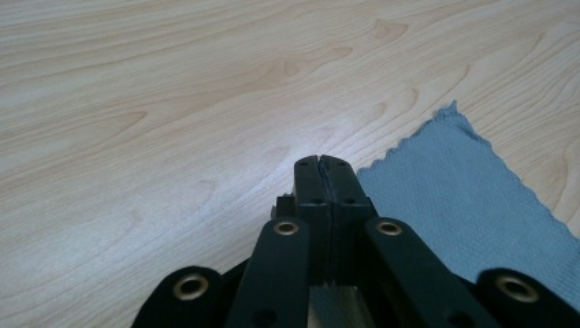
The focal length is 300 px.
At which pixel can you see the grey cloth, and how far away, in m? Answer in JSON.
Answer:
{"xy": [464, 198], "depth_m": 0.190}

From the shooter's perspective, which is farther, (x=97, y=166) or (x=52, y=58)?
(x=52, y=58)

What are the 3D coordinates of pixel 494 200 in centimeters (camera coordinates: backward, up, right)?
(-19.2, -2.3, 13.3)

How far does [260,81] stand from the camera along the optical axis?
0.211m

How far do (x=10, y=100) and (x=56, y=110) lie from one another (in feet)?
0.089

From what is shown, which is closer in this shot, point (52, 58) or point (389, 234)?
point (389, 234)

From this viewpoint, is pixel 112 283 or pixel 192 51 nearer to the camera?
pixel 112 283

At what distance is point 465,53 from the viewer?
258mm

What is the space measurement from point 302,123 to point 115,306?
14.4 centimetres

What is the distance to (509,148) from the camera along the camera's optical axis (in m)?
0.215

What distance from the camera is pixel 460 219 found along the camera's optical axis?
18.2 cm

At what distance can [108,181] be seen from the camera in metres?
0.163

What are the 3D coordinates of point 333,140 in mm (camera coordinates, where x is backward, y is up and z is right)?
(-197, 16, 28)

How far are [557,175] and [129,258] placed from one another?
28.0 centimetres

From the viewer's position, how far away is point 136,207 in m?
0.159

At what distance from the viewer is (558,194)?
0.202 m

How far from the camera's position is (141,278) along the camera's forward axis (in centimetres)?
14.4

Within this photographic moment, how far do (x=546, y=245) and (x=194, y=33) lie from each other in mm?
278
